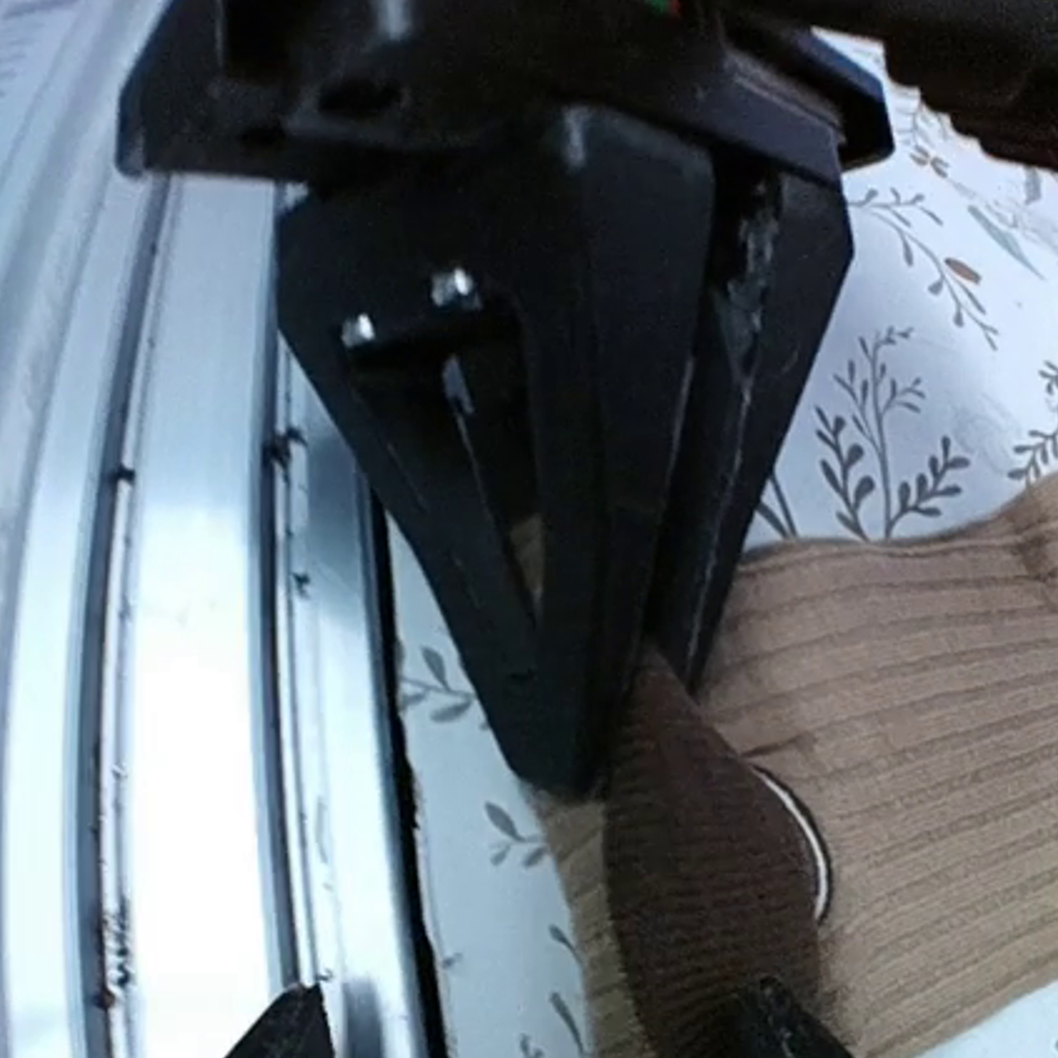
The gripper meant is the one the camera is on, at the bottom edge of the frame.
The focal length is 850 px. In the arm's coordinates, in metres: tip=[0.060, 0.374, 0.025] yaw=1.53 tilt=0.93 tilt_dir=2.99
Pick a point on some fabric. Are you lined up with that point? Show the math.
Fabric: pixel (1004, 706)
Spot straight below the gripper: (517, 1020)
Offset right in the picture ≈ 0.085 m
Offset up in the picture ≈ 0.045 m
Picture right, in the arm's axes = (cos(yaw), sin(yaw)) = (cos(1.53), sin(1.53)) = (0.041, 0.999)
Picture up, in the arm's axes = (-sin(yaw), cos(yaw)) = (-0.999, 0.041)
Move = offset right * picture right + offset up * picture up = 0.085 * (0.041, 0.999) + 0.045 * (-0.999, 0.041) = (-0.041, 0.087) m
New position = tip + move = (0.060, 0.374) + (-0.041, 0.087) = (0.019, 0.461) m
Length of the move = sqrt((-0.041)^2 + 0.087^2) = 0.096 m
Lined up (within 0.02 m)? 0.096 >= 0.02, so no
